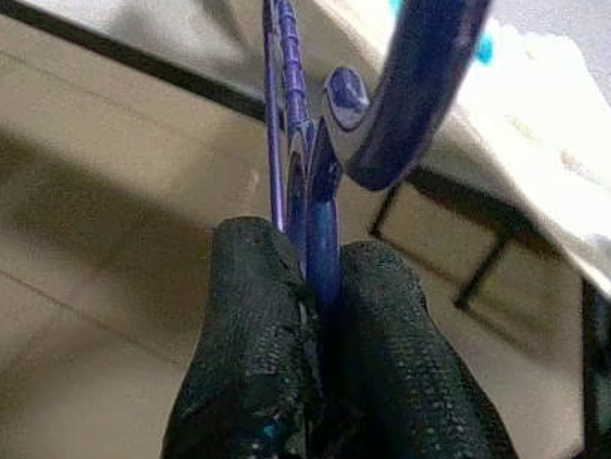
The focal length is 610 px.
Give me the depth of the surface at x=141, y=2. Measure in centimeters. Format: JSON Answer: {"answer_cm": 37.1}
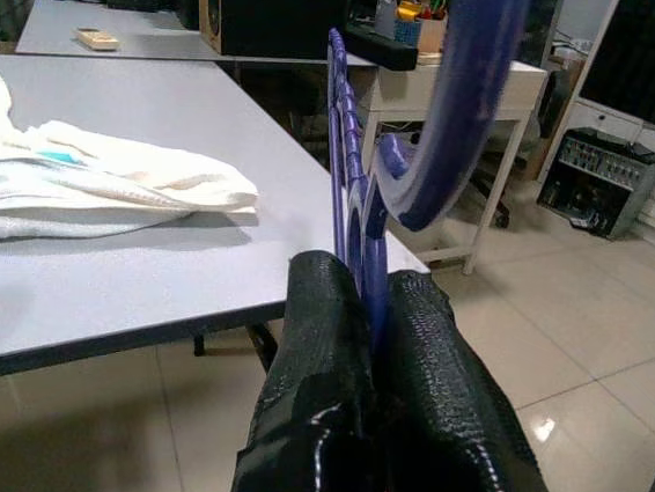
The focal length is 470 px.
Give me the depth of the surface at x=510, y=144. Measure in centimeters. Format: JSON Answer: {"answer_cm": 137.2}
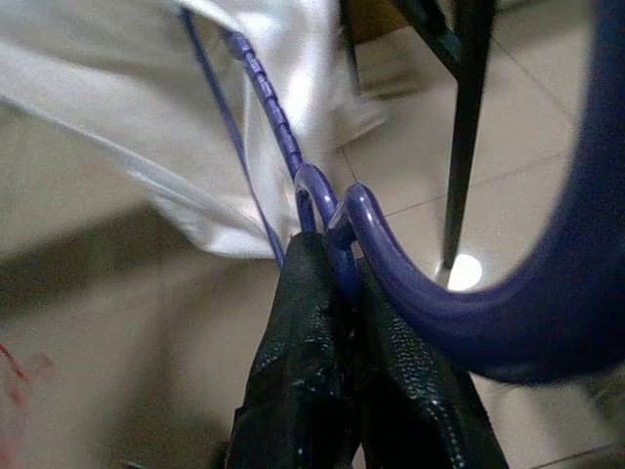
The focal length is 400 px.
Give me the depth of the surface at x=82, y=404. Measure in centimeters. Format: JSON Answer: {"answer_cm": 87.8}
